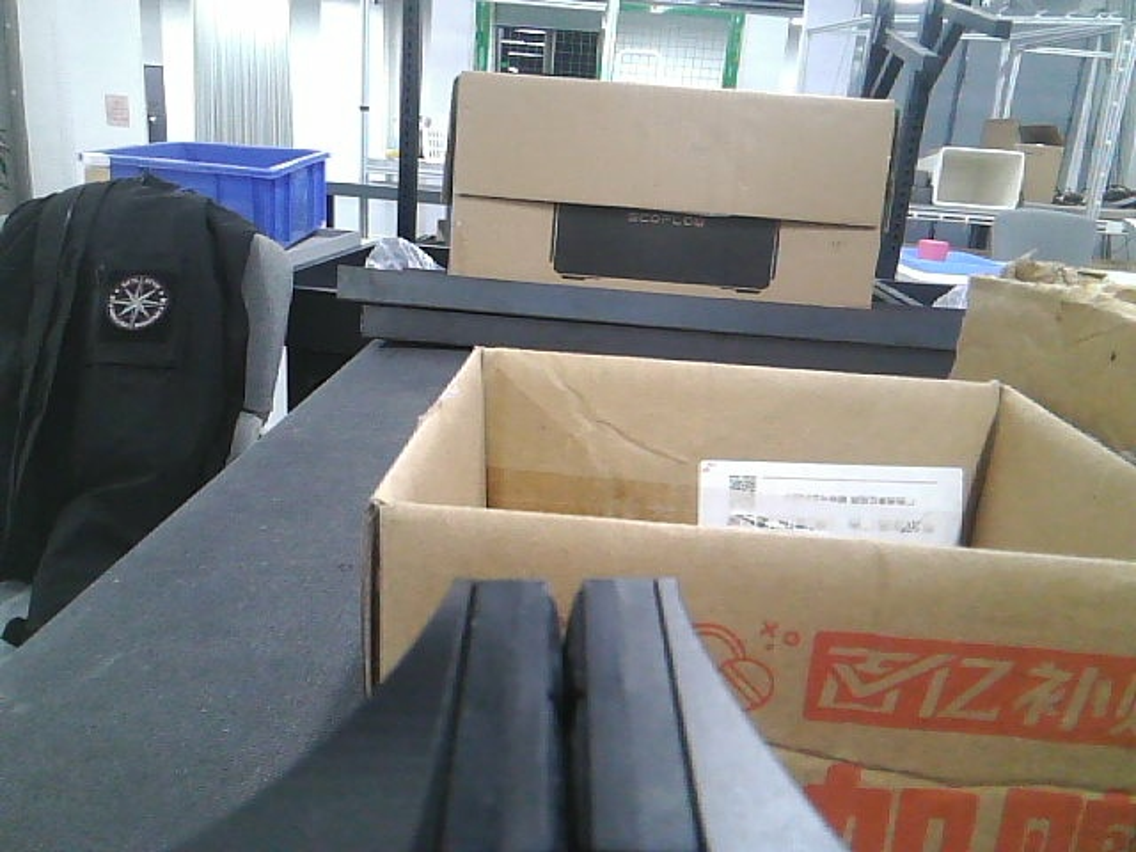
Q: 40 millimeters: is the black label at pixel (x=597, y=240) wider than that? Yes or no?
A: yes
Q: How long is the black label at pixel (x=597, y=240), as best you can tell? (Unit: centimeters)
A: Around 24.8 centimeters long.
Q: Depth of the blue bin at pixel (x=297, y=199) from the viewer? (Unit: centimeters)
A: That's 181.6 centimeters.
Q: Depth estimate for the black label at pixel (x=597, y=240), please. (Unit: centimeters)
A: It's 101.4 centimeters away.
